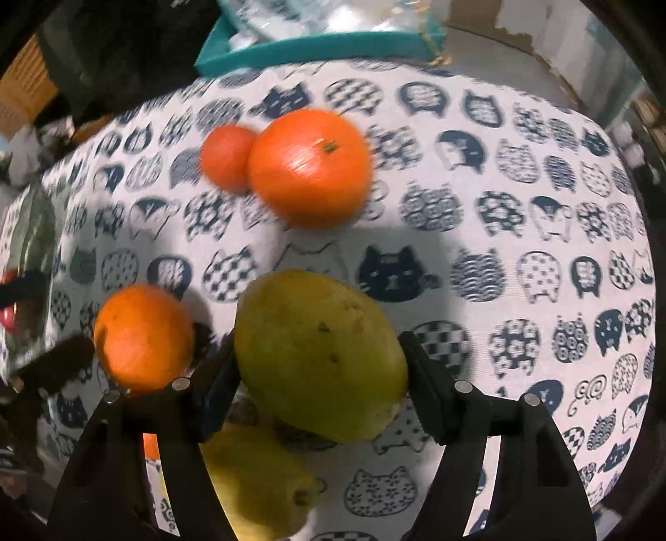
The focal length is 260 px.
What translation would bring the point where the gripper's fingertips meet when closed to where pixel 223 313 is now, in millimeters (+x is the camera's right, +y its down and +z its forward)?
(-61, -10, 18)

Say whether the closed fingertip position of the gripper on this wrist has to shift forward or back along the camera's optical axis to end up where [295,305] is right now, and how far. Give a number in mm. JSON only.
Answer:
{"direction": "back", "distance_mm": 42}

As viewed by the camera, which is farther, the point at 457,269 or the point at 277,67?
the point at 277,67

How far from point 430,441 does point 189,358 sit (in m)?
0.144

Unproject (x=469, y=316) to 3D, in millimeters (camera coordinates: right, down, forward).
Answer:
(87, 27, 132)

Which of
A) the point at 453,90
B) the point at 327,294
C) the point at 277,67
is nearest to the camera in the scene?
the point at 327,294

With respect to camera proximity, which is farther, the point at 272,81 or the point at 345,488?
the point at 272,81

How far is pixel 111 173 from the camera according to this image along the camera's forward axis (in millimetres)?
177

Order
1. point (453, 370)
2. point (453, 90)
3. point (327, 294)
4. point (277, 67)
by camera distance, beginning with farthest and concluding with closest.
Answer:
point (277, 67) → point (453, 90) → point (453, 370) → point (327, 294)

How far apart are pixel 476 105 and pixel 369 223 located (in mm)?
137

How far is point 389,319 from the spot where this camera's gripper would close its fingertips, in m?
0.039

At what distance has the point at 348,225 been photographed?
15.4 centimetres

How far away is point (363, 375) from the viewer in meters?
0.079

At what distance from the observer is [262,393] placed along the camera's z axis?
84 mm

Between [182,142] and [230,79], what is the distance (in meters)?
0.070

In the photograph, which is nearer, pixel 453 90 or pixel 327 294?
pixel 327 294

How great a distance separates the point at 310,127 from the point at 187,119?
0.145m

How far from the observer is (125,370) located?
0.303 feet

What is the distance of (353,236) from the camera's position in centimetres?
15.2

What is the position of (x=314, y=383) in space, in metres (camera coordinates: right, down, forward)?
(-0.002, 0.037, 0.077)

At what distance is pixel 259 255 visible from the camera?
154 millimetres

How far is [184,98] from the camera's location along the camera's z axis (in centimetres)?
17.6

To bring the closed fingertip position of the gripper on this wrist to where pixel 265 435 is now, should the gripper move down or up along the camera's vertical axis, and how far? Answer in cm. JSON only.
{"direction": "down", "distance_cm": 5.0}

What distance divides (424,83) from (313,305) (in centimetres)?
18.7

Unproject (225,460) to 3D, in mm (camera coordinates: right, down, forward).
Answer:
(-42, 83, 82)

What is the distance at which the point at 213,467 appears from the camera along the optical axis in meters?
0.079

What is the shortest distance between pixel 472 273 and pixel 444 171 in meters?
0.071
